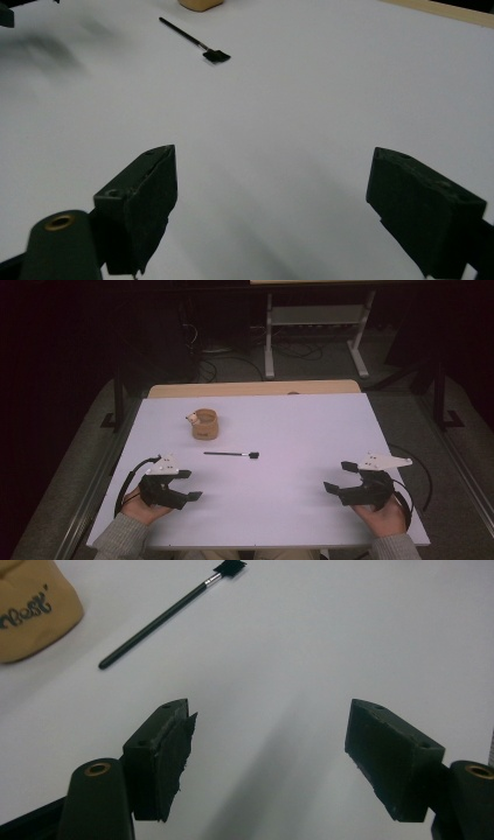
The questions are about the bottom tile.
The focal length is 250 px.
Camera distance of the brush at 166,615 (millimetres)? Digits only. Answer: 216
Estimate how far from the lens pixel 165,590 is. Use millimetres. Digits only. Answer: 237
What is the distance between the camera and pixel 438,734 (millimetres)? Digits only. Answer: 175
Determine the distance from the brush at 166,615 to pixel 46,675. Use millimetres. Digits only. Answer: 100
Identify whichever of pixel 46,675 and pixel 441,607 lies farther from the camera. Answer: pixel 441,607
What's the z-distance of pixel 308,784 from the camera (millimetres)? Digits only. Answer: 154
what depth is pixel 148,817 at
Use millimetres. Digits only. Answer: 71
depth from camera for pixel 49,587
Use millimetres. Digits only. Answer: 171
